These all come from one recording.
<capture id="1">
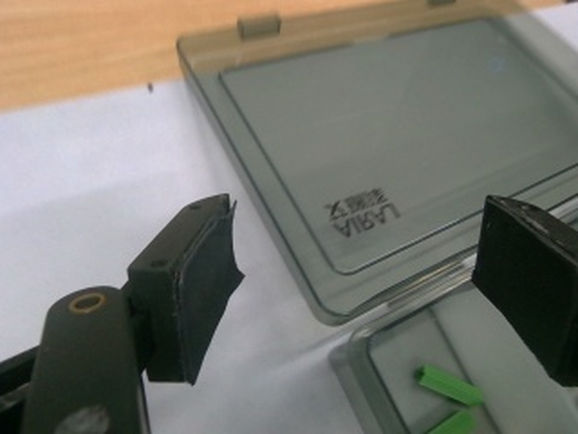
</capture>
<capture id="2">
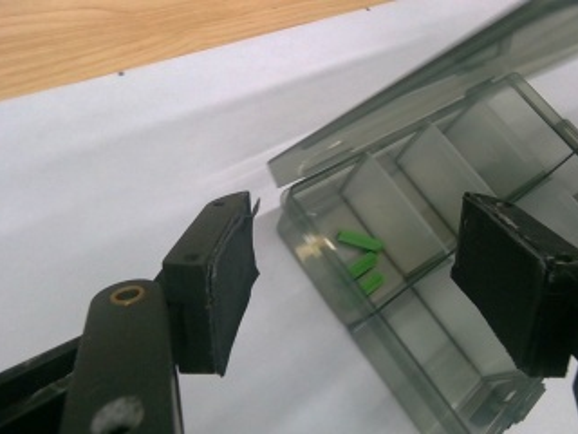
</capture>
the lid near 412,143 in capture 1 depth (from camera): 18 centimetres.
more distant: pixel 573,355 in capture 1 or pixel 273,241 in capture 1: Pixel 273,241 in capture 1.
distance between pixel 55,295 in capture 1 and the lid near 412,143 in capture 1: 16 centimetres.
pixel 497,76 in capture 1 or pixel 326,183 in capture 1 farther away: Pixel 497,76 in capture 1.
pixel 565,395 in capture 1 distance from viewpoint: 15 centimetres.
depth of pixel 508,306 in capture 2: 8 centimetres.
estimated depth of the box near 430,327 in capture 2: 20 centimetres.
